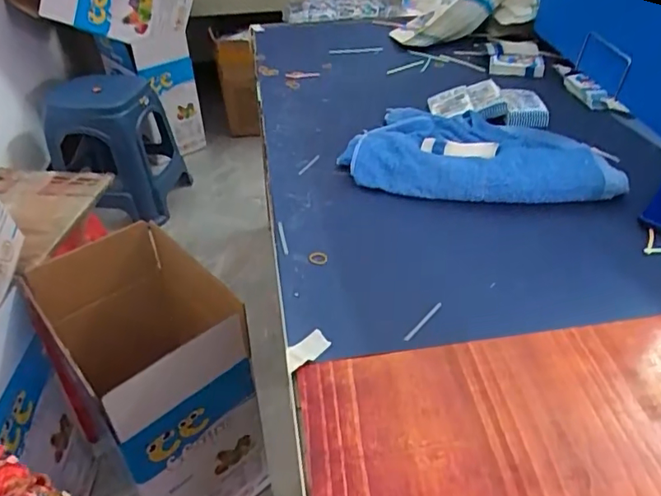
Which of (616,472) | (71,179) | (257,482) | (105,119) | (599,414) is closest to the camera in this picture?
(616,472)

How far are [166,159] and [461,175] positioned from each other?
1570mm

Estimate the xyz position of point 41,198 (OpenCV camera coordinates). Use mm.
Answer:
(-577, -98, 1080)

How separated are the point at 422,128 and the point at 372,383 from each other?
17.80 inches

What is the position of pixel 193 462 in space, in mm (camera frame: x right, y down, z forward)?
(-210, 330, 824)

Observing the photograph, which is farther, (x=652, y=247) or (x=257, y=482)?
(x=257, y=482)

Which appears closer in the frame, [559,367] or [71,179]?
[559,367]

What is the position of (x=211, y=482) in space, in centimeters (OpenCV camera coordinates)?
(-19.6, 38.6, 88.1)

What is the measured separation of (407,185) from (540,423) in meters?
0.368

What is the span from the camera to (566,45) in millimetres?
929

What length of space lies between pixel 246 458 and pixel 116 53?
5.820 feet

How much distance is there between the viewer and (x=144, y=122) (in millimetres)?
1993

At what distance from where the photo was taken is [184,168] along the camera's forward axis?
79.17 inches

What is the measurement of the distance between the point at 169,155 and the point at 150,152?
7.7 cm

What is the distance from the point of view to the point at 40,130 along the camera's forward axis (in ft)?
6.169

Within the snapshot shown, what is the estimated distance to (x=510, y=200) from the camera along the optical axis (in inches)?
26.97

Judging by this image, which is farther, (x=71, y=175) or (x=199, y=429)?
(x=71, y=175)

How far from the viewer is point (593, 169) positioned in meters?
0.674

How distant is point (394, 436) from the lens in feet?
1.437

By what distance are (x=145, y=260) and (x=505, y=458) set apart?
0.701 meters

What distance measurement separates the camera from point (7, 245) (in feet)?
2.756

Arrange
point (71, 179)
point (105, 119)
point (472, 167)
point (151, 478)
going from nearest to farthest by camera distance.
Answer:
point (472, 167)
point (151, 478)
point (71, 179)
point (105, 119)

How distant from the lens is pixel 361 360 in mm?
498
